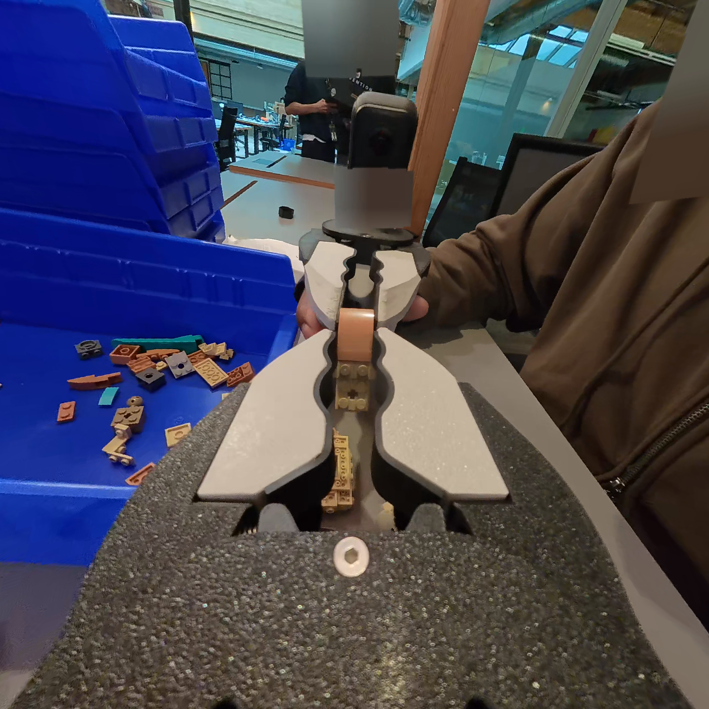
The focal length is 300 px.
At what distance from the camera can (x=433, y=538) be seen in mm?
52

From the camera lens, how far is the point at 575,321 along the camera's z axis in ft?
1.058

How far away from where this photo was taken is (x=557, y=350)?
333mm

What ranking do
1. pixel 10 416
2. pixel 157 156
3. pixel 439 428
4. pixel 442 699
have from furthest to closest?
pixel 157 156 → pixel 10 416 → pixel 439 428 → pixel 442 699

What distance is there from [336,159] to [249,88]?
399.0 cm

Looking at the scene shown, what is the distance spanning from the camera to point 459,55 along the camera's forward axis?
1.258 m

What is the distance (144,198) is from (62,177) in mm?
57

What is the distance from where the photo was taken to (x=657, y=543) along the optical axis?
0.230 m

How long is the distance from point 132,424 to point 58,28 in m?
0.260

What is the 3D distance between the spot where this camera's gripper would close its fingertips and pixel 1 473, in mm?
224

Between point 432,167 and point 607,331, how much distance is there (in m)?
1.542

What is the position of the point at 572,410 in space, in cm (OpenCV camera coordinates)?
(22.2, 5.7, 30.3)

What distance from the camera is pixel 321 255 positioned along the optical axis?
0.189 meters

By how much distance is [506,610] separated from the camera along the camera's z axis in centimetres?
4.4

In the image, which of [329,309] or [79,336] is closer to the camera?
[329,309]

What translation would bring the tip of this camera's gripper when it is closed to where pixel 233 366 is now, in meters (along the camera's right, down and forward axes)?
(-0.114, 0.021, 0.137)

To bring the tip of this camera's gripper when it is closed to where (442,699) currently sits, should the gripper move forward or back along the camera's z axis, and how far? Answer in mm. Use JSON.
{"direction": "back", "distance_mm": 107}

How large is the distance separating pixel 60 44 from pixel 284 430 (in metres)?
0.307

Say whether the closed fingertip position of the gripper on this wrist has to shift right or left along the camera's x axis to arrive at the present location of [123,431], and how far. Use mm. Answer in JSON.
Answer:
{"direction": "left", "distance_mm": 154}

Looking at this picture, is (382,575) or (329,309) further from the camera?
(329,309)

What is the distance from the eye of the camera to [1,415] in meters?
0.203

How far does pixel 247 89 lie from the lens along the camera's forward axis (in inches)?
192.90

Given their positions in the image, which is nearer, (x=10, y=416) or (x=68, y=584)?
(x=68, y=584)

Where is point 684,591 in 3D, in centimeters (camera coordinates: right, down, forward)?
(23.9, 17.2, 21.5)

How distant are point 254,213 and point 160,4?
651.3cm

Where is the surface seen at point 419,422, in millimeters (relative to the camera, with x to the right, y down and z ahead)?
(17, 18, 80)

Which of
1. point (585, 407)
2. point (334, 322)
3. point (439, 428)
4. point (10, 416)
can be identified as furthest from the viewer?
point (585, 407)
